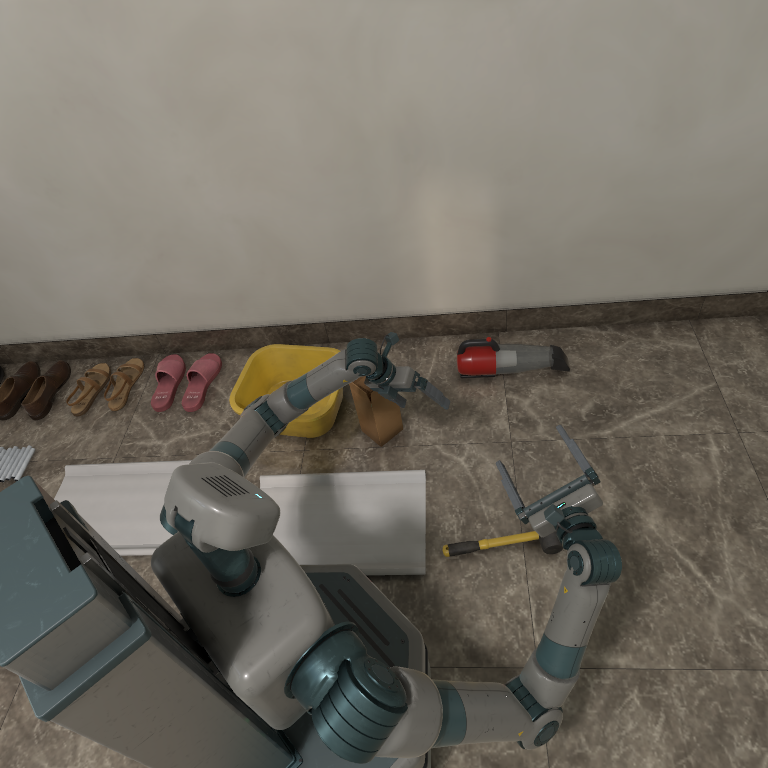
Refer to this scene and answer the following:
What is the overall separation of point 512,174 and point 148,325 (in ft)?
4.713

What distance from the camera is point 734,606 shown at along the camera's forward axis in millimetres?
1451

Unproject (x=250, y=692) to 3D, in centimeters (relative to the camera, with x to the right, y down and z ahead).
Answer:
(-18.0, 41.6, 80.2)

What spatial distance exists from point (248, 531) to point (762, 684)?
4.171ft

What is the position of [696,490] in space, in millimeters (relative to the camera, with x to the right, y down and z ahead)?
(877, 299, 1669)

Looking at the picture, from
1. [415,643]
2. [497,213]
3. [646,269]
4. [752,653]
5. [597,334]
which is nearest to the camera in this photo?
[415,643]

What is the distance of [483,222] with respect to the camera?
6.130 feet

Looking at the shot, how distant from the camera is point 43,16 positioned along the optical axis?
4.893 ft

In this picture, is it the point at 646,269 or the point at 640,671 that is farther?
the point at 646,269

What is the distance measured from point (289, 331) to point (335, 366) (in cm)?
93.9

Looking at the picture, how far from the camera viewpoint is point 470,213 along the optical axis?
1.847 m

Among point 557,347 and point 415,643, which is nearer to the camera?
point 415,643

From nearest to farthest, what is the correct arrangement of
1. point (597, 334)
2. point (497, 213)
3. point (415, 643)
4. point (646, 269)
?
point (415, 643) → point (497, 213) → point (646, 269) → point (597, 334)

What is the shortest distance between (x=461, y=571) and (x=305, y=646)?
2.763 feet

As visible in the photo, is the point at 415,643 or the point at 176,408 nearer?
the point at 415,643

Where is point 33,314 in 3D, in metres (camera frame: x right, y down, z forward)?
(-1.332, -0.264, 2.259)

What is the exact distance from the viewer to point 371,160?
173.3cm

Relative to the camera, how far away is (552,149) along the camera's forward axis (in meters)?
1.683

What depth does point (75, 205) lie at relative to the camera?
189.4 cm

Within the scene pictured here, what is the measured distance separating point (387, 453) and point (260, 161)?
0.965 m

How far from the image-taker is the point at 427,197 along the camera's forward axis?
1813 millimetres

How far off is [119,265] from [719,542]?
204.4 cm

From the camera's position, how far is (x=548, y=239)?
6.244ft
